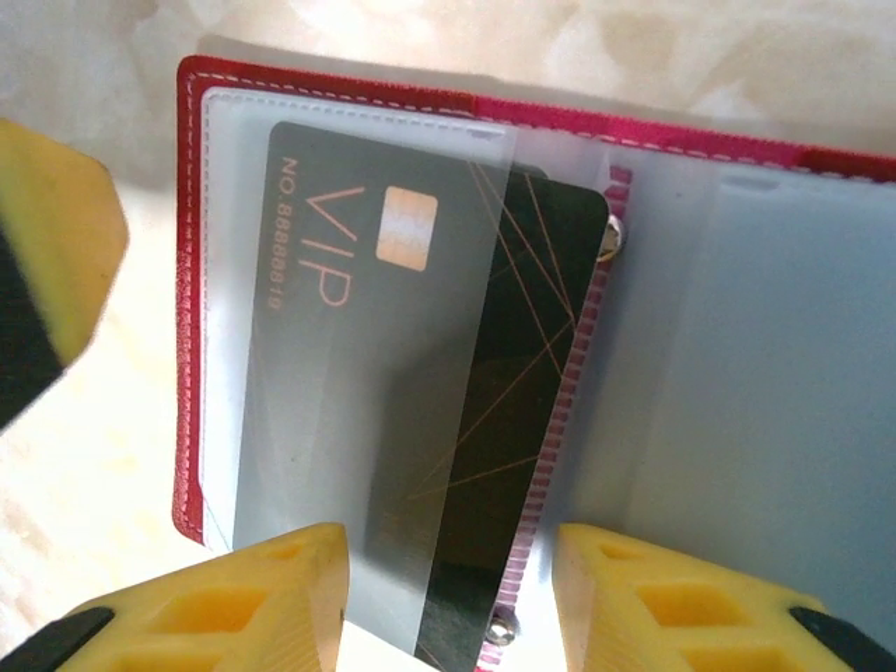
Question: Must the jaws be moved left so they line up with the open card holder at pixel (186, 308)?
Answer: Yep

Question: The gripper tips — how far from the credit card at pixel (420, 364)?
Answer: Around 0.032 m, I'd say.

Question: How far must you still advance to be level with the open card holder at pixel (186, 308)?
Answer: Approximately 0.041 m.

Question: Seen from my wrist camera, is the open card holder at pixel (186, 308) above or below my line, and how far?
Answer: Move 0.027 m up.

